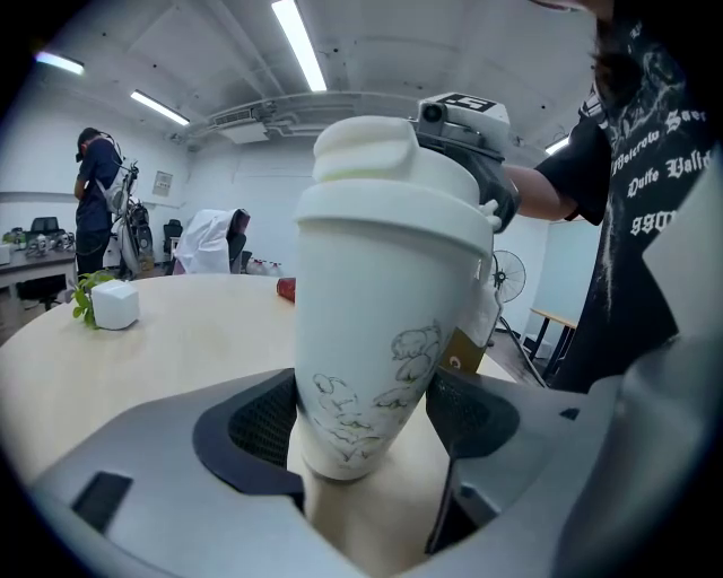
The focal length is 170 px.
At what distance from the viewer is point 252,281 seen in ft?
1.905

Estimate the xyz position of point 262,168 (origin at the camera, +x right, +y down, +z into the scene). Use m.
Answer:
(-1.983, -2.389, 2.742)

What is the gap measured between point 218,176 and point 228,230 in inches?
156.63

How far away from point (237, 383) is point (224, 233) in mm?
937

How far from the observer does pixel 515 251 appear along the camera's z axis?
273.5cm

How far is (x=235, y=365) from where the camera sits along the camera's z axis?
0.184 metres

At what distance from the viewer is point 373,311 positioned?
4.8cm

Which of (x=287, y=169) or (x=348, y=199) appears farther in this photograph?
(x=287, y=169)

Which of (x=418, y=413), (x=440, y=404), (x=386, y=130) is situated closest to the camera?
(x=386, y=130)

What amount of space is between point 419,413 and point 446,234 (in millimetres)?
214

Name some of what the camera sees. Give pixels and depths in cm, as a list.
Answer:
- white cup (379, 339): 5.0 cm

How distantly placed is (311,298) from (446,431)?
8.6 centimetres

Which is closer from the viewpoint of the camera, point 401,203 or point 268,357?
point 401,203

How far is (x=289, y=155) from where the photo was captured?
2.680 m

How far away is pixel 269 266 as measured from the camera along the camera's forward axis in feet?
9.030

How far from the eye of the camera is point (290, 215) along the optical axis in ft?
9.396

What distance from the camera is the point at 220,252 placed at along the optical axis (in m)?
0.654

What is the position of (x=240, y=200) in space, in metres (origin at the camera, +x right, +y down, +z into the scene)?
(-2.496, -1.795, 2.858)
